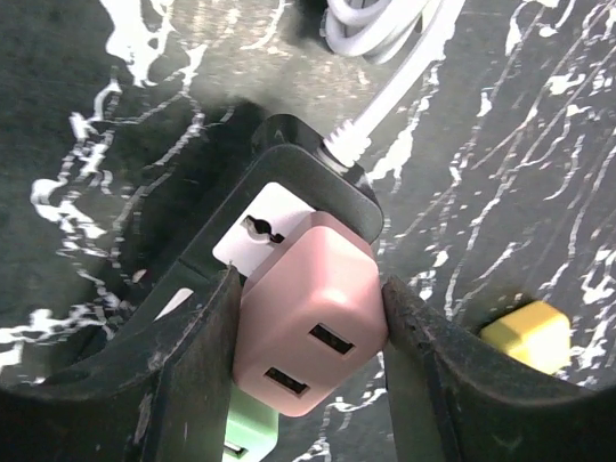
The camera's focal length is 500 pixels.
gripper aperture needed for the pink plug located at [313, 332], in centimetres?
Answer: 5.2 centimetres.
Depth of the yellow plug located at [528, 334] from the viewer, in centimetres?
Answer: 28.2 centimetres.
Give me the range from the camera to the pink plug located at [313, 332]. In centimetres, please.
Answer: 12.5 centimetres.
